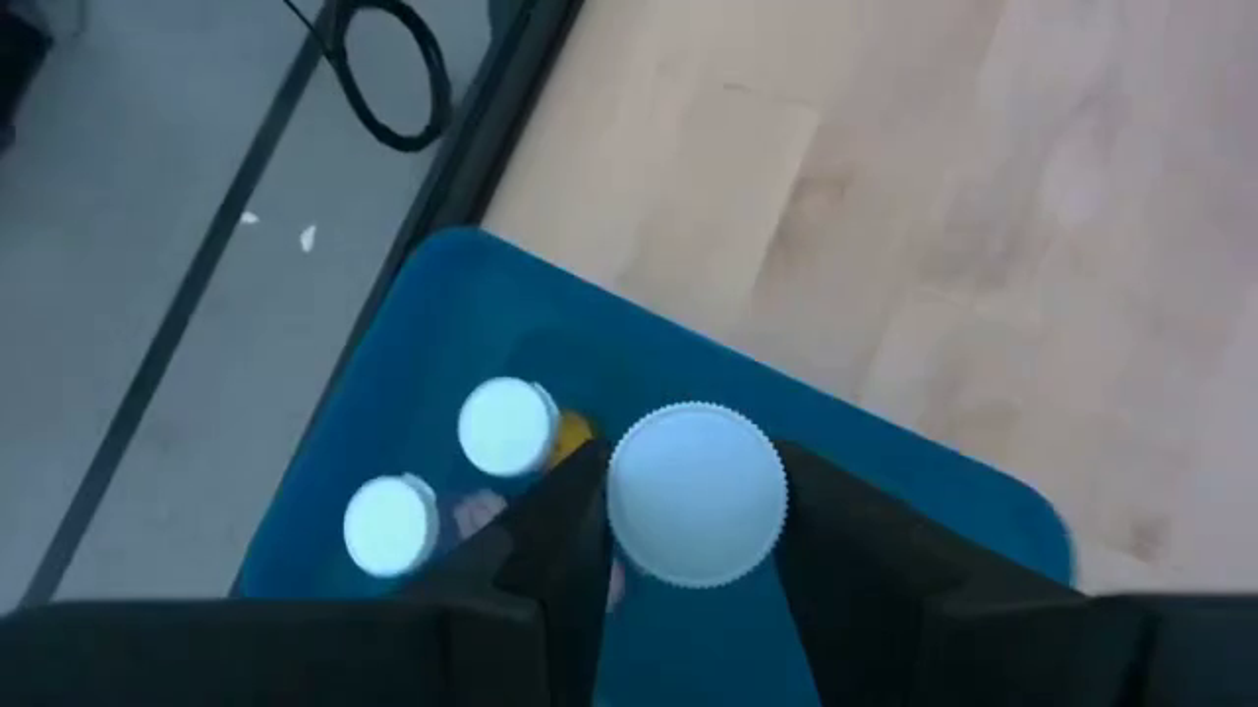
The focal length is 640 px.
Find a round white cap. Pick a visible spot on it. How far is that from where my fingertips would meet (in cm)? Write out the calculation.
Where the fingertips would meet: at (693, 470), depth ≈ 11.0 cm
Round white cap: at (390, 511), depth ≈ 17.0 cm
Forward = object depth - fingertip depth = 17.0 - 11.0 = 6.0 cm
Right of the fingertips ≈ -7.6 cm
Down from the fingertips ≈ 2.2 cm
Total distance = √(forward² + right² + down²) = √(6.0² + (-7.6)² + 2.2²) = 9.9 cm
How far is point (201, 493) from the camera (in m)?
1.220
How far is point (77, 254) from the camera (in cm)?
144.7
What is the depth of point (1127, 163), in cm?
20.5
